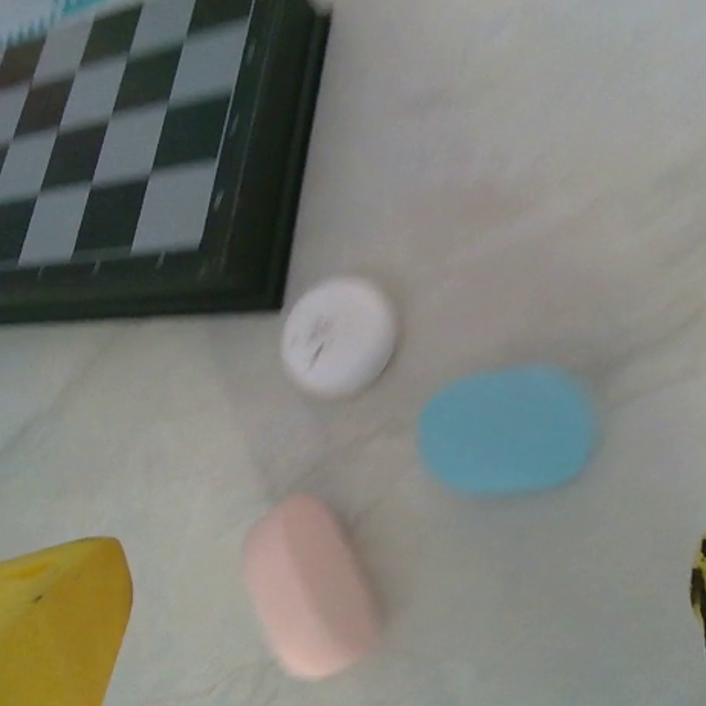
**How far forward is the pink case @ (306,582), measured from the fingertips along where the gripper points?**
74 mm

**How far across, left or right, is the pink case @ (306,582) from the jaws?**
Left 32 mm

